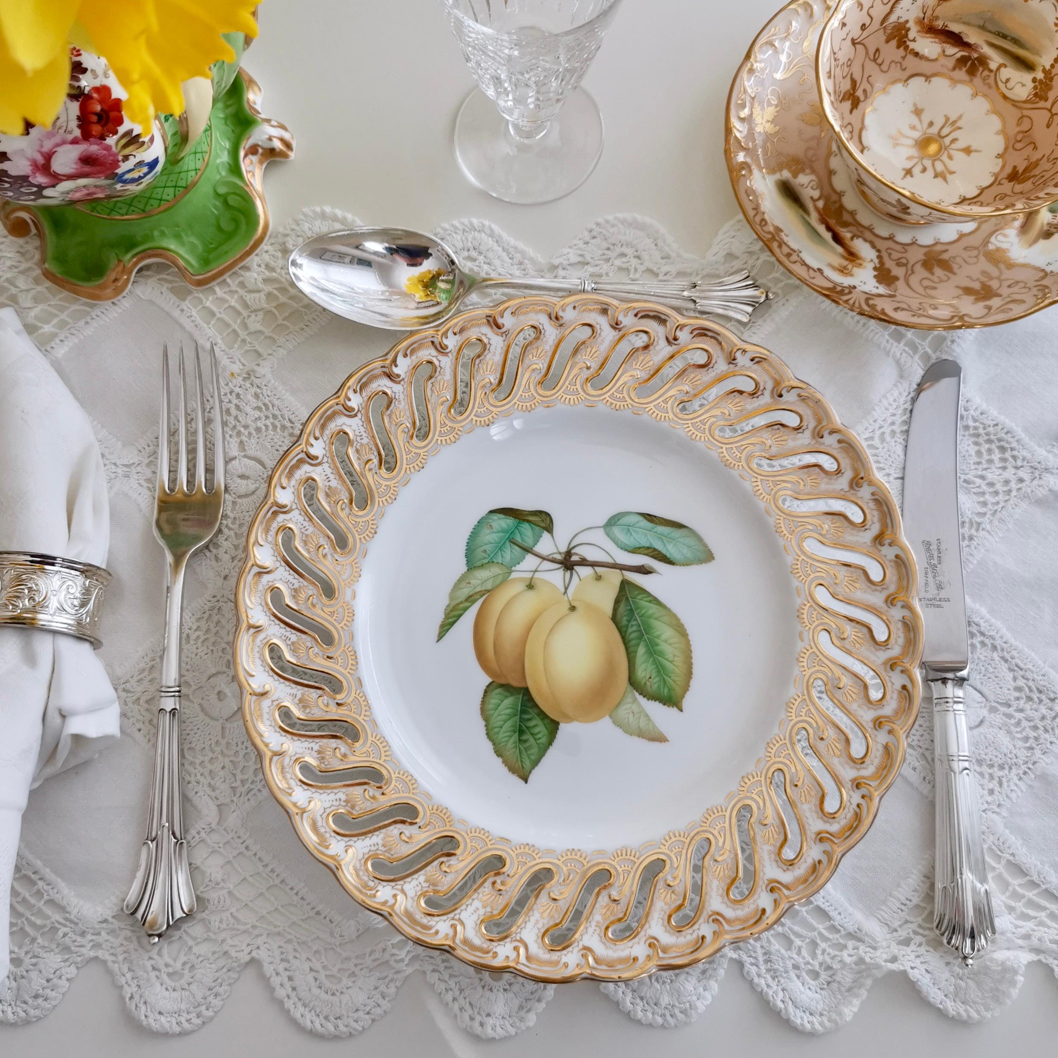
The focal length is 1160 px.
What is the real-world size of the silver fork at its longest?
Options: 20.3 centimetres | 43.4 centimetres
20.3 centimetres
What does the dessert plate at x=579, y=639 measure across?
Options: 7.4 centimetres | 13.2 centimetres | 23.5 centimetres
23.5 centimetres
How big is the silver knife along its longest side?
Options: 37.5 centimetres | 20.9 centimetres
20.9 centimetres
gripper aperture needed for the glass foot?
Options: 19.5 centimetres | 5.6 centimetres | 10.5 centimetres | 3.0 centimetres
5.6 centimetres
